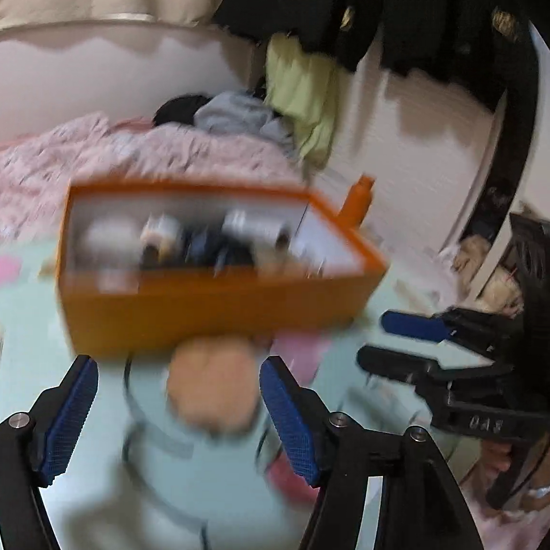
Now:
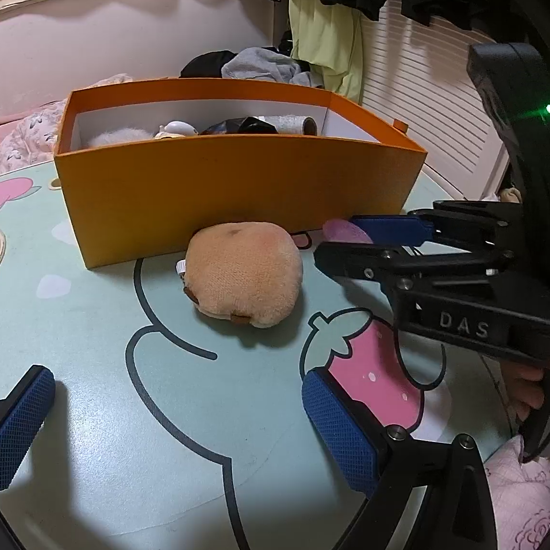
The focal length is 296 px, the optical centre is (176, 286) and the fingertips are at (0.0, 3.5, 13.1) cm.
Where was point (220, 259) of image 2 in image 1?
[199, 381]
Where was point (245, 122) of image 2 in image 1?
[224, 231]
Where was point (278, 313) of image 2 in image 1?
[240, 422]
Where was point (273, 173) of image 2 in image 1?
[248, 308]
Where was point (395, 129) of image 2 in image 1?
[362, 239]
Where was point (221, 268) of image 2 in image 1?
[199, 388]
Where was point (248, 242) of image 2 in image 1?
[222, 371]
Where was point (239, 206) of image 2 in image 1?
[217, 325]
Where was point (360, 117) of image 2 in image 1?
[332, 225]
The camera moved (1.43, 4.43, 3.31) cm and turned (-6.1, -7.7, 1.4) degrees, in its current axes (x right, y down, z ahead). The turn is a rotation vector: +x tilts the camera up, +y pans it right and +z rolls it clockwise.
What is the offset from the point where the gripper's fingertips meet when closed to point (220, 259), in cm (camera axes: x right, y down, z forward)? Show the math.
In image 1: (199, 381)
Lens distortion: small
Without the rotation = (199, 381) rotated by (6.1, 7.7, -1.4) degrees = (240, 348)
Parallax in y = 348 − 259 = 89 px
Pixels from centre = 348 − 286 = 62 px
Depth = (focal length × move down − pixels from centre × move ahead) ÷ parallax = (296 × 4.43 − 62 × 3.31) ÷ 89 = (1311.28 − 205.22) ÷ 89 = 1106.06 ÷ 89 = 12.4 cm
Right of the camera = (x − centre x) × depth ÷ focal length = (220 − 176) × 12.4 ÷ 296 = 1.8 cm
Down from the camera = (y − centre y) × depth ÷ focal length = (259 − 286) × 12.4 ÷ 296 = -1.1 cm
From the fingertips = (right, down, depth) − fingertips = (1.8, -1.1, 12.4) − (0.0, 3.5, 13.1) = (1.8, -4.6, -0.7) cm
Between the fingers? no
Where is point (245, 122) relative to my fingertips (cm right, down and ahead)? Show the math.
In image 1: (224, 231)
Lens distortion: too large to triangulate
Depth ≈ 16.7 cm
Right of the camera ≈ 4.4 cm
Down from the camera ≈ -10.6 cm
From the fingertips = (right, down, depth) − fingertips = (4.4, -10.6, 16.7) − (0.0, 3.5, 13.1) = (4.4, -14.1, 3.6) cm
Between the fingers? no
